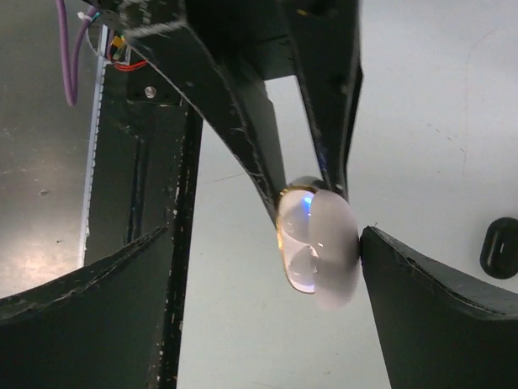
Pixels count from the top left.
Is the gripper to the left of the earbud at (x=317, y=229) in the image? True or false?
True

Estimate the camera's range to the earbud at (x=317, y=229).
14.5 centimeters

